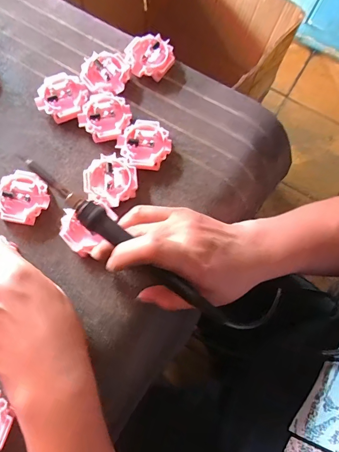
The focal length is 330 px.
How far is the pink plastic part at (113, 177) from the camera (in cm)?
33.7
